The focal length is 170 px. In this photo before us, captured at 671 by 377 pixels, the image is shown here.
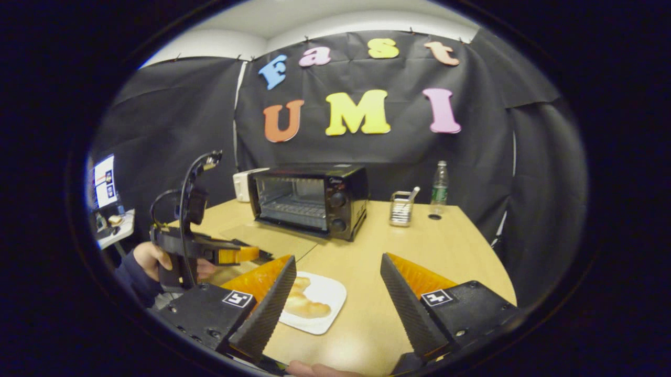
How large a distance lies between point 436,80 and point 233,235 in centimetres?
123.5

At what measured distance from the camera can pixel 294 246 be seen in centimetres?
41.5

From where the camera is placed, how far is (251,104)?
98.3cm

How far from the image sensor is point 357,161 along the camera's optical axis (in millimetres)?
865

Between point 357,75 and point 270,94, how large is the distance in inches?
24.84

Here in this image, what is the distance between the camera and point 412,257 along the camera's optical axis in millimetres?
335

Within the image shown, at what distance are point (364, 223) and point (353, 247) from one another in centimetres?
15.6

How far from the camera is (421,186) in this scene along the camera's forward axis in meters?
0.772

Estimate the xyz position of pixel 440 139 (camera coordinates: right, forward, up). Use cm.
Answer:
(51.7, 68.3, 29.7)

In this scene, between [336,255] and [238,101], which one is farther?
[238,101]

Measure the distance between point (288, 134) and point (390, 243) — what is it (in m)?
0.915

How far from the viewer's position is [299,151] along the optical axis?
967mm

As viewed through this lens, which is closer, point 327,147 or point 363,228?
point 363,228

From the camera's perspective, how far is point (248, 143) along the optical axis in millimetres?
1054

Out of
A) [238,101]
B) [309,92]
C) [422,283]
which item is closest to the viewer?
[422,283]

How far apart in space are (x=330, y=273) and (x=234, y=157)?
1195 millimetres

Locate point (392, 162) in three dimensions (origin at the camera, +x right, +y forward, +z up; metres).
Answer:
(0.281, 0.804, 0.170)

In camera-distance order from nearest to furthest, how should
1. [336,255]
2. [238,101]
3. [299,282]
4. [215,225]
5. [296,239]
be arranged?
[299,282], [336,255], [296,239], [215,225], [238,101]

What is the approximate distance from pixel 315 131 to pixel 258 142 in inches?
17.82

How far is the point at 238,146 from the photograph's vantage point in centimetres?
110.5

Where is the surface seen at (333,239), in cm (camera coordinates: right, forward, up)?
(-1.0, 45.0, -14.9)

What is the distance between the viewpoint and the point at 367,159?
2.779 feet

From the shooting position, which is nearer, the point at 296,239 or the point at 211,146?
the point at 296,239
